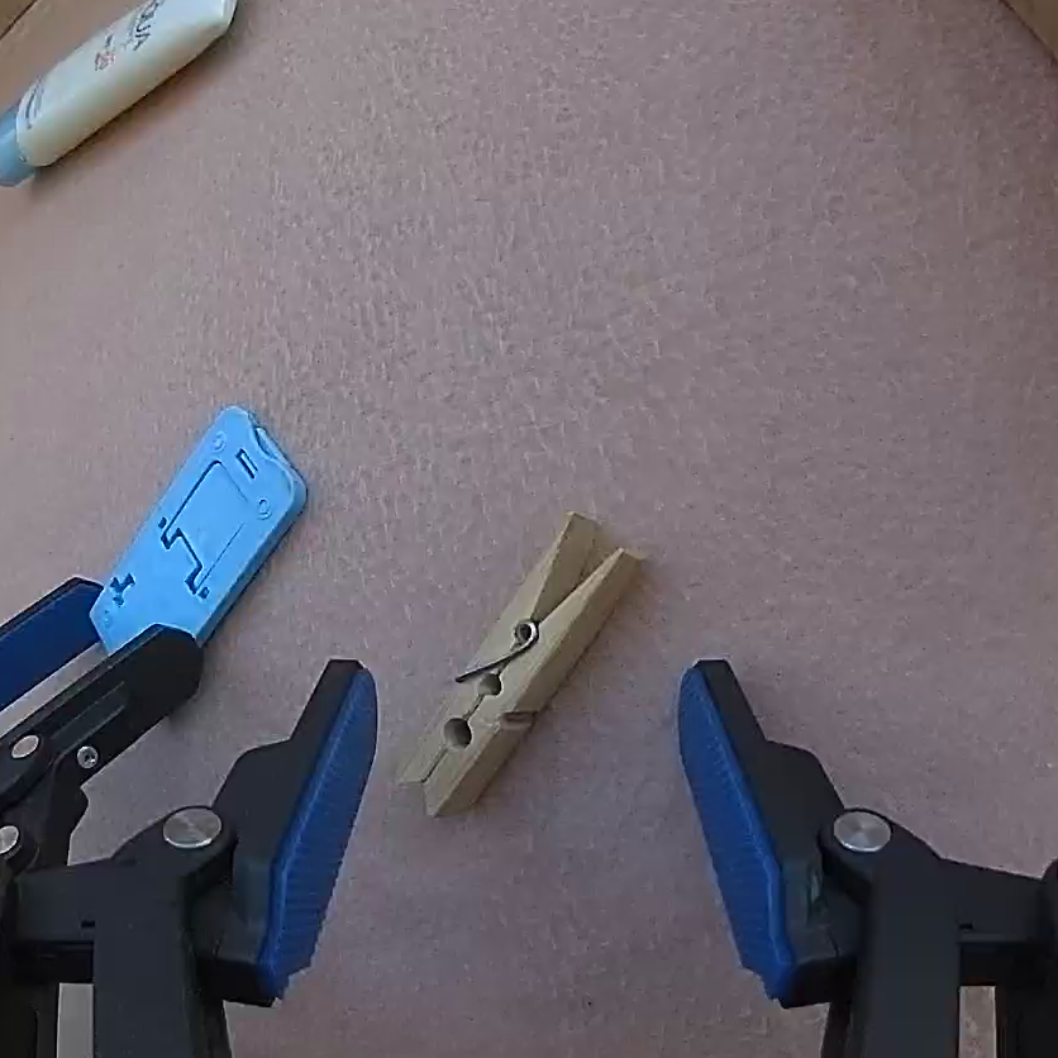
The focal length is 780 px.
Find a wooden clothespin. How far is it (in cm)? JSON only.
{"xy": [572, 585], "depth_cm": 13.1}
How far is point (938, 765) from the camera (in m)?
0.103
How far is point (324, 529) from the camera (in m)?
0.165
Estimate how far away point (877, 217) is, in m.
0.122
